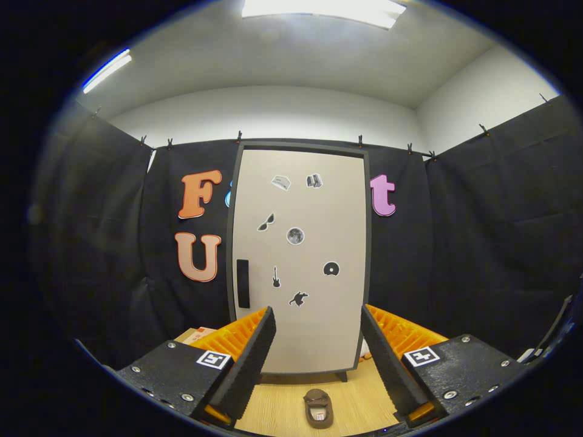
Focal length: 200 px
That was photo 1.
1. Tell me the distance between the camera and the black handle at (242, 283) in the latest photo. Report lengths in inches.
17.0 in.
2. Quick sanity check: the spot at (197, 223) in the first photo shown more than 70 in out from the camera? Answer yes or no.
No.
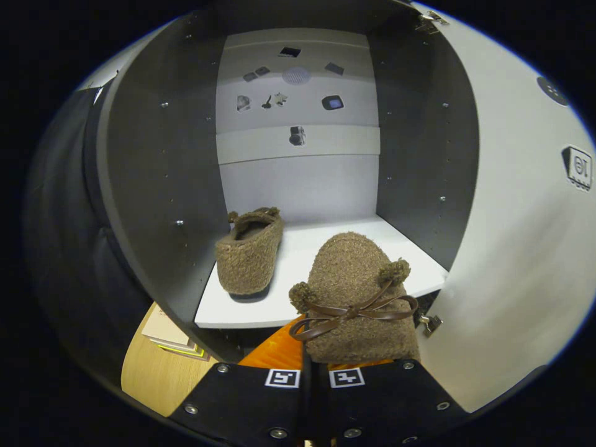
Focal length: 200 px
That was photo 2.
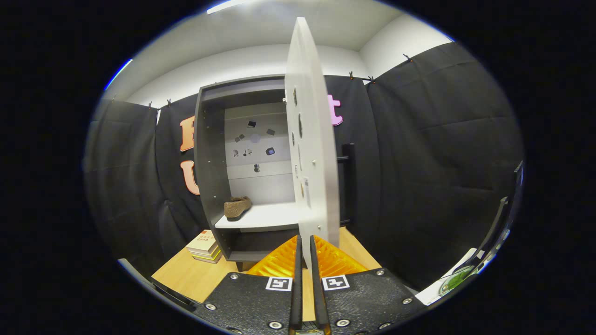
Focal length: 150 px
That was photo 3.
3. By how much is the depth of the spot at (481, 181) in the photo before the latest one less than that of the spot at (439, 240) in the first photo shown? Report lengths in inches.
30.9 in.
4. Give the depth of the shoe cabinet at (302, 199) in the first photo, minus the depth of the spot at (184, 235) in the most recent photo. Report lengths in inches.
-14.0 in.
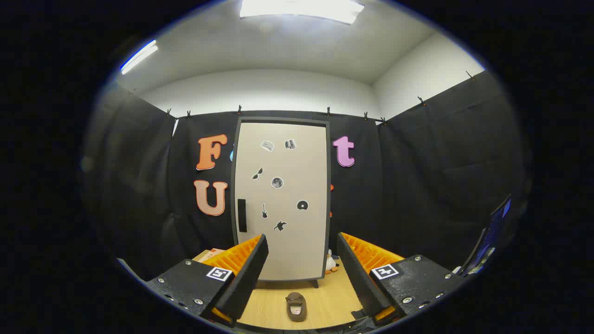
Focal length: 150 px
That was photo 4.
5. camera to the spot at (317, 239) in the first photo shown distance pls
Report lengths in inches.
19.2 in.
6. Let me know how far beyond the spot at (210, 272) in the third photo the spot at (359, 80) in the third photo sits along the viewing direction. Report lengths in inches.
19.8 in.
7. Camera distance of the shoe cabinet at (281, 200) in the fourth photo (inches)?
21.0 in.
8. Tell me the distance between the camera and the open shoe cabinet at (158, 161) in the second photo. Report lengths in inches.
6.5 in.
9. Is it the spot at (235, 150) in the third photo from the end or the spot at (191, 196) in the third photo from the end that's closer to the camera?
The spot at (191, 196) in the third photo from the end.
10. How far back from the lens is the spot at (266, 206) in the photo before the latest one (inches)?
27.7 in.
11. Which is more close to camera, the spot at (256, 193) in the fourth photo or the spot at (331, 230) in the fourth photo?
The spot at (256, 193) in the fourth photo.
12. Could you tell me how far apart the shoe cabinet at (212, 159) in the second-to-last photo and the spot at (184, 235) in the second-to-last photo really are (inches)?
36.2 in.
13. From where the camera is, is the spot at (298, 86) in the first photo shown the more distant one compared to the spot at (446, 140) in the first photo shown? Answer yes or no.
Yes.
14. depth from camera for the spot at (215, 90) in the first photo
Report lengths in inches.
60.2 in.
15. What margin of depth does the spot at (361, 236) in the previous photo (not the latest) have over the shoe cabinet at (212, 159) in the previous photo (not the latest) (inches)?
18.2 in.
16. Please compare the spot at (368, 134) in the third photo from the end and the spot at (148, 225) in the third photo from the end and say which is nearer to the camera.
The spot at (148, 225) in the third photo from the end.
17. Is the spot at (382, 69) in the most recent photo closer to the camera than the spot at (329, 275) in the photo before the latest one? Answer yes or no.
No.
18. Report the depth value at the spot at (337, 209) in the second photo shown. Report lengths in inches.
17.7 in.
